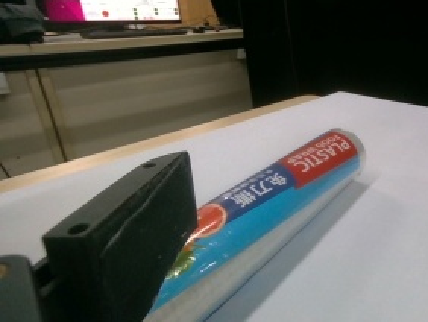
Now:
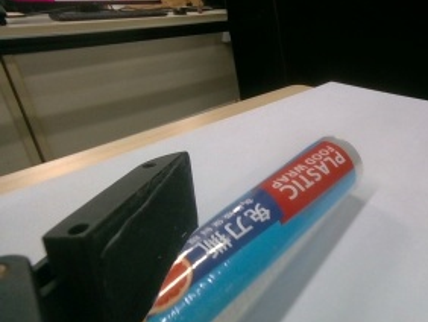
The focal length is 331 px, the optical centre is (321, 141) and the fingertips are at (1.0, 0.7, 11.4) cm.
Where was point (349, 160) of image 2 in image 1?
[354, 147]
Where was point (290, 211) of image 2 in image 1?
[303, 180]
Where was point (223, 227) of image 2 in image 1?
[249, 187]
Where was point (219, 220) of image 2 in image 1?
[245, 184]
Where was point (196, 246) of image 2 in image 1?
[228, 198]
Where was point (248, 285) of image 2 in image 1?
[270, 231]
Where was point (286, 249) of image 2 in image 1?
[299, 209]
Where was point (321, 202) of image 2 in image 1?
[328, 178]
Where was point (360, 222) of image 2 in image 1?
[363, 201]
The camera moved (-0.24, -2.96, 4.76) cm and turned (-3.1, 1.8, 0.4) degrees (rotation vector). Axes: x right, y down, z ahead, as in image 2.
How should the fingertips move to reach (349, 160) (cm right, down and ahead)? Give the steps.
Match in image 1: (354, 147)
Lens distortion: small
Without the rotation = (354, 147) rotated by (3.1, -1.8, -0.4) degrees = (344, 129)
Parallax in y = 129 - 160 = -31 px
Pixels from centre = 129 - 141 = -12 px
Depth = (focal length * move down - pixels from centre * move ahead) / parallax = (331 * (-2.96) - (-12) * 4.76) / (-31) = (-979.76 - (-57.12)) / (-31) = -922.64 / (-31) = 29.8 cm
Right of the camera = (x - centre x) * depth / focal length = (349 - 321) * 29.8 / 331 = 2.5 cm
Down from the camera = (y - centre y) * depth / focal length = (160 - 141) * 29.8 / 331 = 1.7 cm
Offset = (right, down, depth) - fingertips = (2.5, 1.7, 29.8) - (1.0, 0.7, 11.4) = (1.5, 1.0, 18.4) cm
Between the fingers? no
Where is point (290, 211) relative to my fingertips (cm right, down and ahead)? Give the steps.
Match in image 1: (303, 180)
Lens distortion: small
Without the rotation = (303, 180) rotated by (3.1, -1.8, -0.4) degrees = (293, 162)
Parallax in y = 162 - 211 = -49 px
Pixels from centre = 162 - 141 = 21 px
Depth = (focal length * move down - pixels from centre * move ahead) / parallax = (331 * (-2.96) - 21 * 4.76) / (-49) = (-979.76 - 99.96) / (-49) = -1079.72 / (-49) = 22.0 cm
Right of the camera = (x - centre x) * depth / focal length = (290 - 321) * 22.0 / 331 = -2.1 cm
Down from the camera = (y - centre y) * depth / focal length = (211 - 141) * 22.0 / 331 = 4.7 cm
Offset = (right, down, depth) - fingertips = (-2.1, 4.7, 22.0) - (1.0, 0.7, 11.4) = (-3.1, 4.0, 10.6) cm
Between the fingers? no
